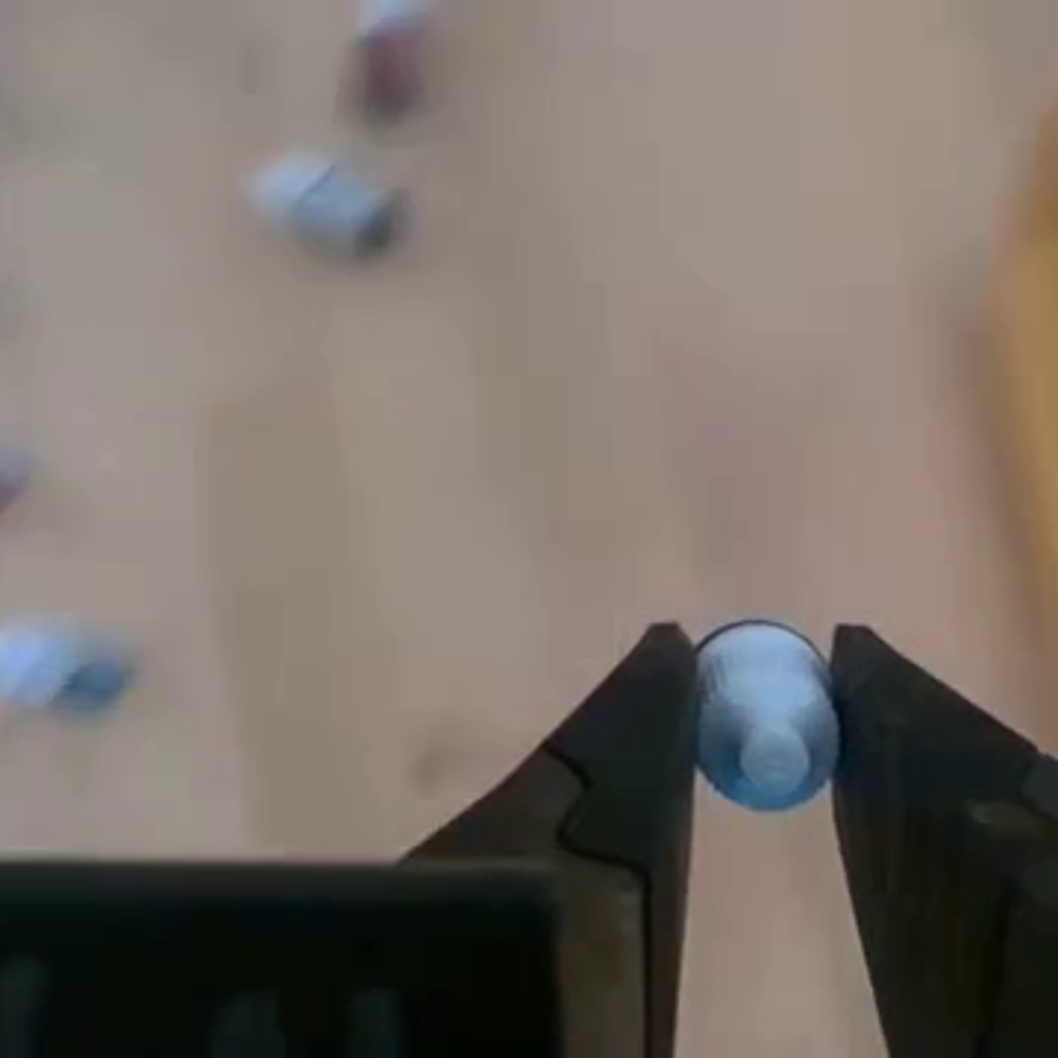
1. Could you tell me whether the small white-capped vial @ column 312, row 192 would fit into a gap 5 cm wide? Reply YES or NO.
YES.
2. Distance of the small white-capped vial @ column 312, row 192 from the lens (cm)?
29.6
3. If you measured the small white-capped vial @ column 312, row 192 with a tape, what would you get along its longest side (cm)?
4.6
